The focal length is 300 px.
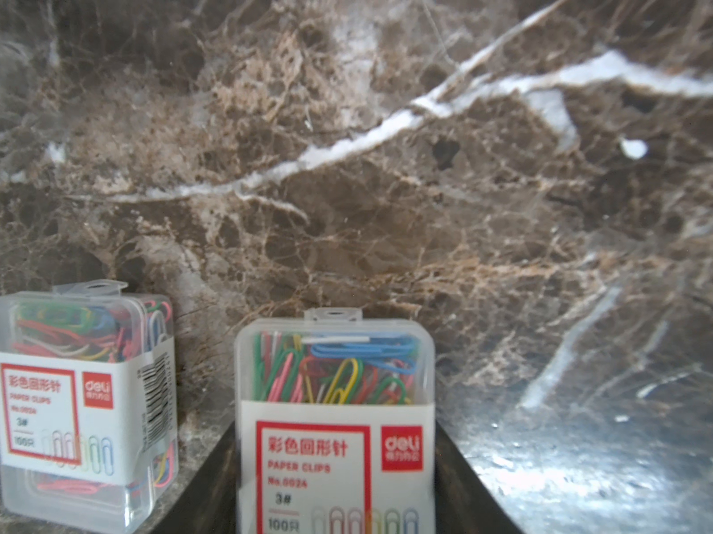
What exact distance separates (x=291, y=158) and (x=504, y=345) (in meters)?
0.086

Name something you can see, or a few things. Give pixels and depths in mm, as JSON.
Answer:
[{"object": "clip box", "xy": [334, 370], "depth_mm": 76}]

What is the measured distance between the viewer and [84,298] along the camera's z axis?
8.6 centimetres

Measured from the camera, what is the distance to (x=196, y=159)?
9.8cm

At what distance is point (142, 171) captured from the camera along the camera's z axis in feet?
0.328

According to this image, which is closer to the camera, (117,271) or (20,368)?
(20,368)

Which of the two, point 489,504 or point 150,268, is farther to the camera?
point 150,268

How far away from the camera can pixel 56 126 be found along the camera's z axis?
0.332ft

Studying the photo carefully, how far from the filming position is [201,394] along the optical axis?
0.348 feet

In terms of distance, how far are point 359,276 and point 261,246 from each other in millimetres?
34

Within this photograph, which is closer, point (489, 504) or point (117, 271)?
point (489, 504)

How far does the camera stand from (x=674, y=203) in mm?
89

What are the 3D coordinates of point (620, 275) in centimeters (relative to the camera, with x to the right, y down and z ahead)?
(7.4, 0.2, 9.1)

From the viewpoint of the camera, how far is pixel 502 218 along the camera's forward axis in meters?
0.092

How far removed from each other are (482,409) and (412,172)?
2.86 inches

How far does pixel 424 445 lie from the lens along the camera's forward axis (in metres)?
0.074

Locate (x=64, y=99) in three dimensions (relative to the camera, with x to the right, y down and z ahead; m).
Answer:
(-0.106, -0.057, 0.100)
